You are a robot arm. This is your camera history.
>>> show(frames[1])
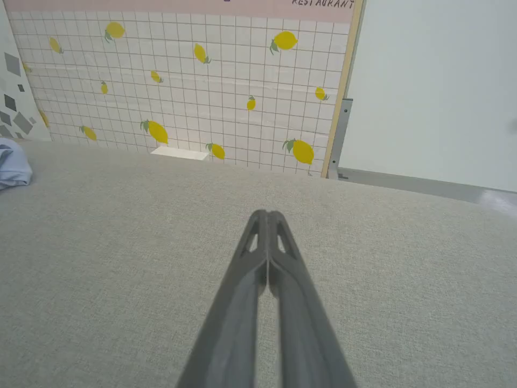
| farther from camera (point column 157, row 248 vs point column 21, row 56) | Point column 21, row 56. |
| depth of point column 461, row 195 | 44.1 inches. |
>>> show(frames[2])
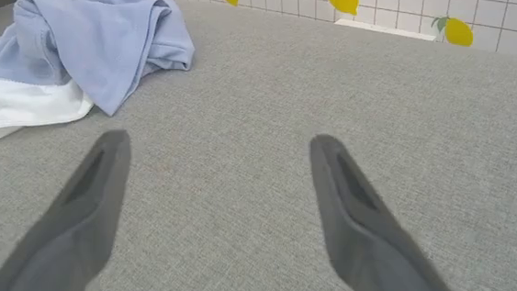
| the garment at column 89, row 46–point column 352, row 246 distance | 13.6 inches. |
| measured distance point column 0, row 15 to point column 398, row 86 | 72.6 inches. |
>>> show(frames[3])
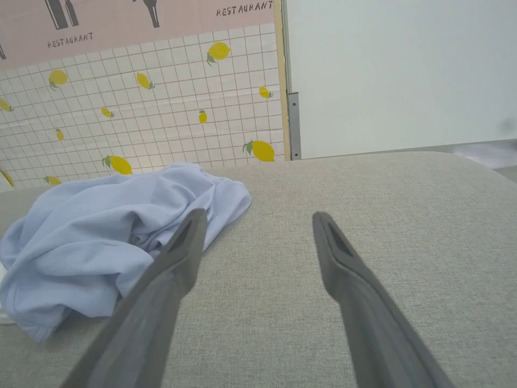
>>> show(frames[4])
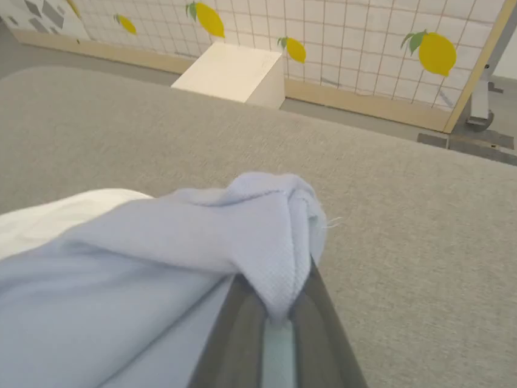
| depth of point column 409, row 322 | 7.7 inches. |
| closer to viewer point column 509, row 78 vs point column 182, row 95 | Point column 182, row 95. |
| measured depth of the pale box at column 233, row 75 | 31.1 inches. |
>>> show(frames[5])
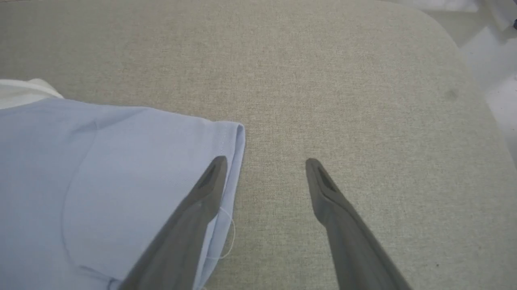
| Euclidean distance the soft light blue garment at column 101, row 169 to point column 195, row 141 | 3.2 inches. |
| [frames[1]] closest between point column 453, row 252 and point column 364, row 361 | Point column 364, row 361. |
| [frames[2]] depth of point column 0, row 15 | 67.7 inches. |
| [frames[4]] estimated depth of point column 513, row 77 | 29.8 inches. |
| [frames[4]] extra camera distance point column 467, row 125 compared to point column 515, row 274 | 21.3 inches. |
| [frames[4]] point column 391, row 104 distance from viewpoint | 30.9 inches. |
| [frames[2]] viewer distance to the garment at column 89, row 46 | 14.8 inches. |
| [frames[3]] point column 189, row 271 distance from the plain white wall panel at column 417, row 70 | 48.6 inches. |
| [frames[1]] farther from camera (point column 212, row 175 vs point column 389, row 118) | Point column 389, row 118. |
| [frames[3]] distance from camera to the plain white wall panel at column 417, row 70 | 40.1 inches. |
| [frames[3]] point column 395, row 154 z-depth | 19.6 inches. |
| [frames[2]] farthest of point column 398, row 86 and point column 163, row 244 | Point column 398, row 86. |
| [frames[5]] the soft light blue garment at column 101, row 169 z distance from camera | 6.5 inches. |
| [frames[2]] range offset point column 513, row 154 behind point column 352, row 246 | 8.5 inches. |
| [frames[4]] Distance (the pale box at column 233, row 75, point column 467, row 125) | 24.2 inches. |
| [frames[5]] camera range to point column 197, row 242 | 2.8 inches. |
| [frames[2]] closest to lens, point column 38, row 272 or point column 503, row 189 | Point column 38, row 272. |
